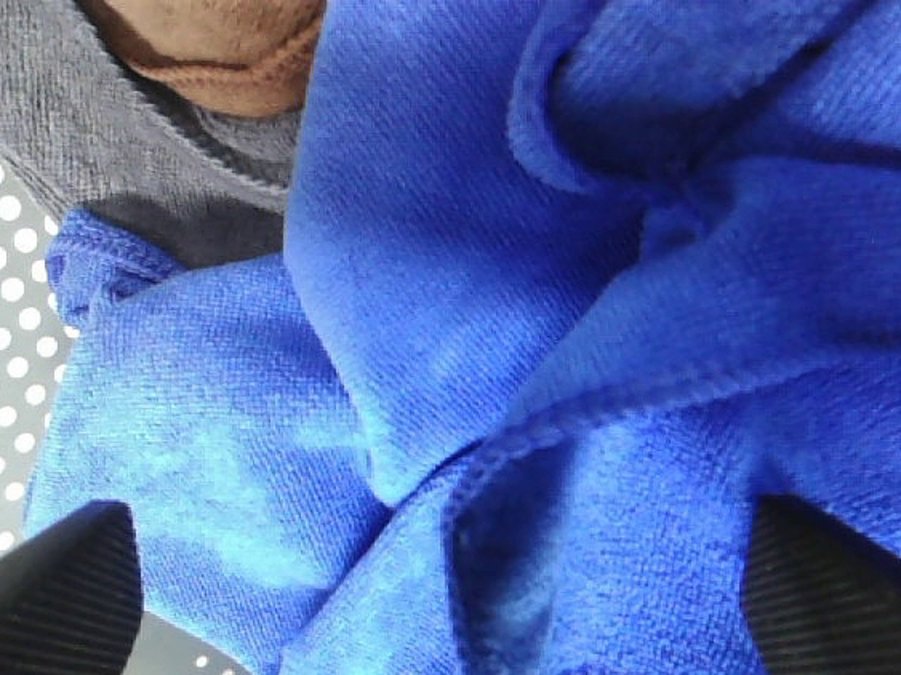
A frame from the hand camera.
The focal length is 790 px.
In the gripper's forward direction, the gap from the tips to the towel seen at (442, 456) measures 3.6 cm.
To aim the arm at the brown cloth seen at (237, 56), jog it 3.8 cm to the left and 7.1 cm up.
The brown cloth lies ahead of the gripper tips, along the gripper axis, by 6.0 cm.
